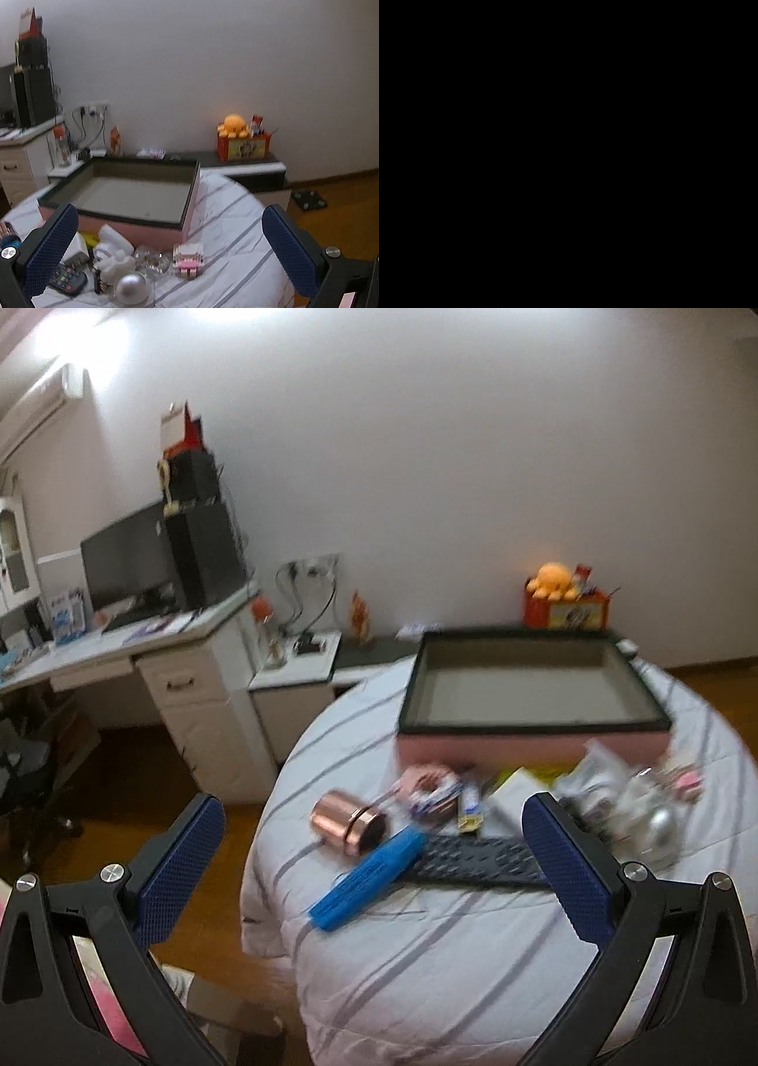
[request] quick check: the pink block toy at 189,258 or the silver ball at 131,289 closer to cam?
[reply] the silver ball
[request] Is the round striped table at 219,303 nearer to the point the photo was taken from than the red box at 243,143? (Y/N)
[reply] Y
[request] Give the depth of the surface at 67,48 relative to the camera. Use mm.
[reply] 1248 mm
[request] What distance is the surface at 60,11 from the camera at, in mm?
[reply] 1136 mm
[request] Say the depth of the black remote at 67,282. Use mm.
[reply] 231 mm
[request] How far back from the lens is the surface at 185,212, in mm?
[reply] 330 mm
